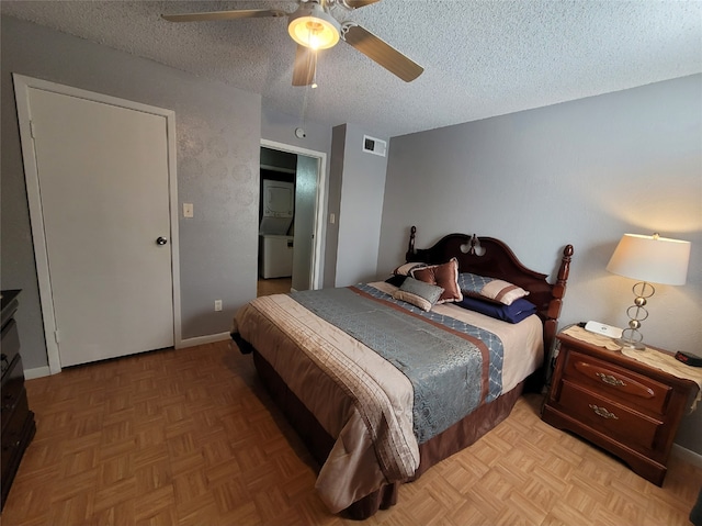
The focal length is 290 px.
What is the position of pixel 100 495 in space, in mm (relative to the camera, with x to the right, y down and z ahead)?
(-1148, 1065, 1330)

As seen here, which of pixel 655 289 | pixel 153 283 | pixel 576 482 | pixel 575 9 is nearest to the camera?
pixel 575 9

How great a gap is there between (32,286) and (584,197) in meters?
3.99

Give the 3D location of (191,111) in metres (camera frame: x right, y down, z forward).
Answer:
(-1.29, -1.23, 2.35)

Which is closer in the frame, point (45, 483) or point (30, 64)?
point (45, 483)

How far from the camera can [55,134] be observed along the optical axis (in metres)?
1.92

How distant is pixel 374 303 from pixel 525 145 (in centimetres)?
187

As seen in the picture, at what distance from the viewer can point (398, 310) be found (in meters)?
2.27

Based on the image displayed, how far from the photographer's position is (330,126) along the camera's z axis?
3445 millimetres

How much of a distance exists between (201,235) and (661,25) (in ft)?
10.4

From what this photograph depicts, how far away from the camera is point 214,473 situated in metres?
1.48

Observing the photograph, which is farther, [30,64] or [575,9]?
[30,64]

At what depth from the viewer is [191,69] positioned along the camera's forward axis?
2242 mm

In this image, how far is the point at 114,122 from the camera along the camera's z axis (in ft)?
6.84

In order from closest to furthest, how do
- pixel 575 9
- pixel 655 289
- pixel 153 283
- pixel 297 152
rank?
pixel 575 9, pixel 655 289, pixel 153 283, pixel 297 152

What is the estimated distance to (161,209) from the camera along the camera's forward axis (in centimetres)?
235

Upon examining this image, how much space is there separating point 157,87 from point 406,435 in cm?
283

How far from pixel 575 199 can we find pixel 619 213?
0.94 feet

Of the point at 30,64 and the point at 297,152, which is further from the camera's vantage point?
the point at 297,152

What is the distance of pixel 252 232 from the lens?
285cm

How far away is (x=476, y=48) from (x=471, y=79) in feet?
1.25

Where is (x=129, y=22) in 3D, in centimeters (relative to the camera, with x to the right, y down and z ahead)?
(-129, -140, 169)

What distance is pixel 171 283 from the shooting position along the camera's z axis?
2.51 metres
